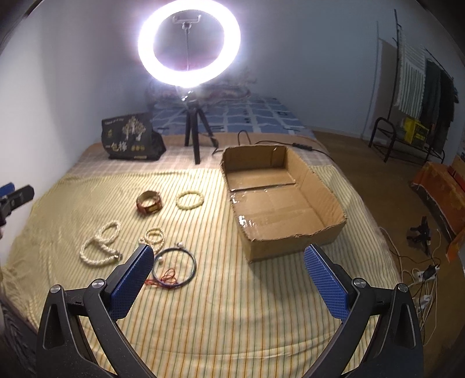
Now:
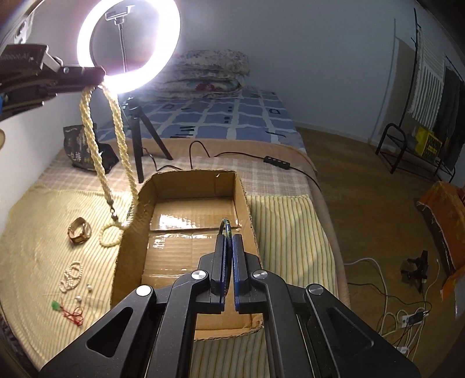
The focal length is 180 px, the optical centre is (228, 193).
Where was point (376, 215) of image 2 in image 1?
[377, 195]
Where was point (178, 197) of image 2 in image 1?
[243, 168]
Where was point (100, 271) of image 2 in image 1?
[190, 228]
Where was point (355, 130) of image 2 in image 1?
[348, 128]
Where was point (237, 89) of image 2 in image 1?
[246, 95]
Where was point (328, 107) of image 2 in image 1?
[323, 108]
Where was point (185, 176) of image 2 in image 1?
[249, 150]
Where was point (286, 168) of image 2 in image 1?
[310, 150]
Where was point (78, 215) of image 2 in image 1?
[140, 191]
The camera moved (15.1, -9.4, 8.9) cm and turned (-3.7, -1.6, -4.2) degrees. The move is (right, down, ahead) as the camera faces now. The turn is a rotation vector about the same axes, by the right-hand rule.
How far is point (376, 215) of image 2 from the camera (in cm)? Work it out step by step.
Same point in image 1: (377, 195)
Lens distortion: too large to triangulate
Depth ≈ 75.5 cm
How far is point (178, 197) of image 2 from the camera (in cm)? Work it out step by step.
Same point in image 1: (243, 168)
Lens distortion: small
Without the rotation = (243, 168) rotated by (3.7, 1.6, 4.2) degrees = (251, 157)
Shift in x = 251 - 178 = 73 px
Pixels from centre = 251 - 228 = 23 px
Depth = (focal length × move right - pixels from centre × move ahead) / shift = (180 × 15.1 - 23 × 8.9) / 73 = (2718 - 204.7) / 73 = 2513.3 / 73 = 34.4 cm
